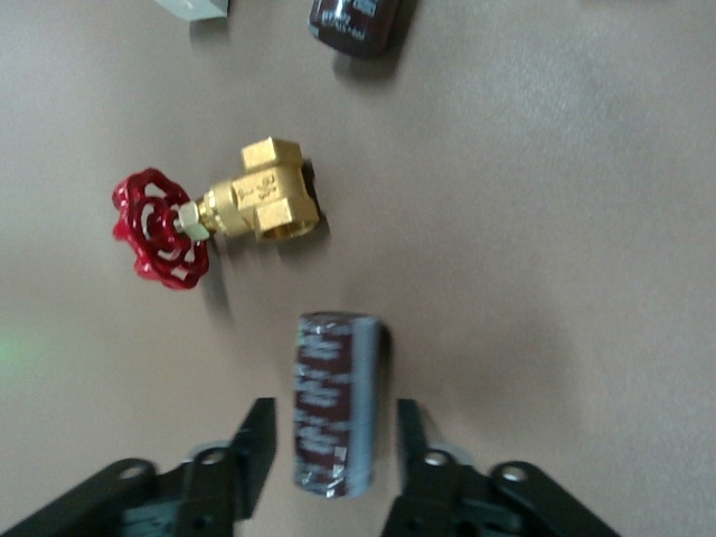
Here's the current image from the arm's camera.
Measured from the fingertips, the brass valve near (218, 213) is 10 centimeters away.
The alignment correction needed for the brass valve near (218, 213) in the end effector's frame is 5 centimeters to the left and 8 centimeters up.
